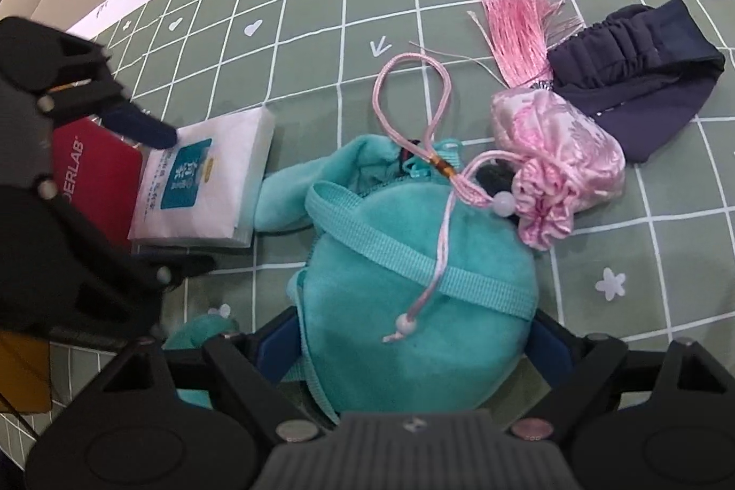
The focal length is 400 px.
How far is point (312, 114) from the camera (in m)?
0.207
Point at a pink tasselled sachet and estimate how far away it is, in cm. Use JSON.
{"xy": [556, 155], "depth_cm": 14.3}
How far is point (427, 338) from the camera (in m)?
0.132
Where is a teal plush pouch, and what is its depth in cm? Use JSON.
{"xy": [412, 288], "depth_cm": 13.3}
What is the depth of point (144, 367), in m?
0.075
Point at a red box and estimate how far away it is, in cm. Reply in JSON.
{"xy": [96, 176], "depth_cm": 18.5}
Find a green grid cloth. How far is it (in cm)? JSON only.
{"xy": [326, 20], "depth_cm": 22.7}
